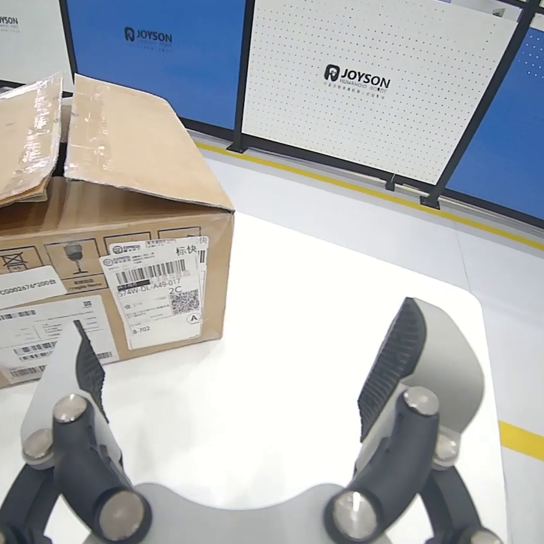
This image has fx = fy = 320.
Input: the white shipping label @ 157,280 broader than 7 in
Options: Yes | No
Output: No
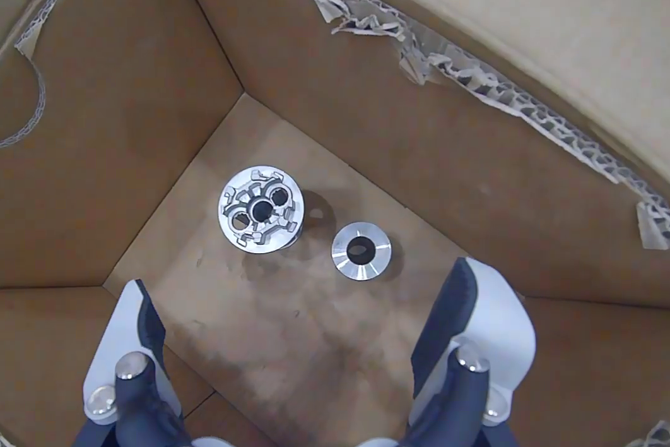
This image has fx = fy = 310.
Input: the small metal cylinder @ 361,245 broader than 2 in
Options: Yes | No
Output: No
